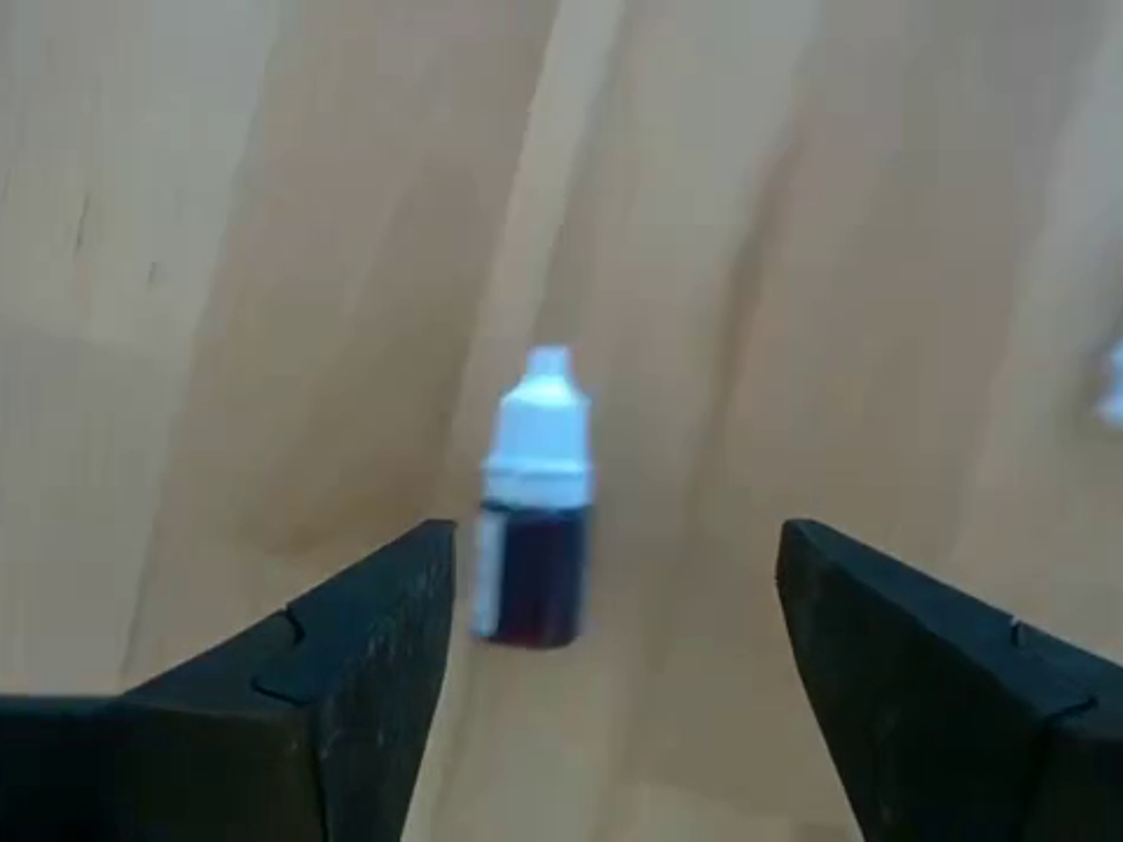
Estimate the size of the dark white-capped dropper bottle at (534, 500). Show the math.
True size ≈ 5.2 cm
Edge pixels: (523, 646), (546, 348)
Size in pixels = √((546 - 523)² + (646 - 348)²) = 299 px
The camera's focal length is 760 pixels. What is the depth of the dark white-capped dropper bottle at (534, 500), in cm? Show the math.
Distance = focal length × true size / size in pixels = 760 × 5.2 / 299 = 13.2 cm
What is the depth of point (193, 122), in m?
0.136
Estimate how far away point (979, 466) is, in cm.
14.0
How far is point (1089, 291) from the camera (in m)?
0.139
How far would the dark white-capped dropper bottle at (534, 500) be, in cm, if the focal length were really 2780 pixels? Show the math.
Distance = focal length × true size / size in pixels = 2780 × 5.2 / 299 = 48.3 cm
